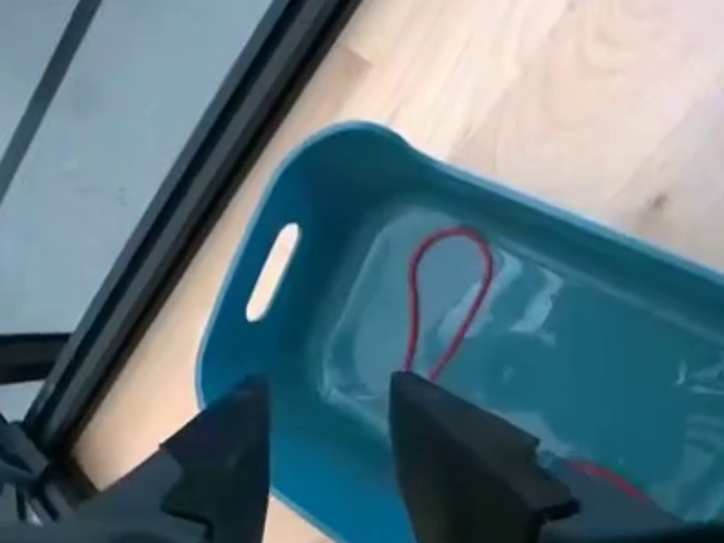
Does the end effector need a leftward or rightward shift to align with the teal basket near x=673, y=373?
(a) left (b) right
b
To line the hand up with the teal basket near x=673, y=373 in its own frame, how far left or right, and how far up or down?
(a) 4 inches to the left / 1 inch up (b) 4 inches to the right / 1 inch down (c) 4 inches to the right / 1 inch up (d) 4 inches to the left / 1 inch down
b
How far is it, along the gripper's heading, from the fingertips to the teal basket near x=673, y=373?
2 inches
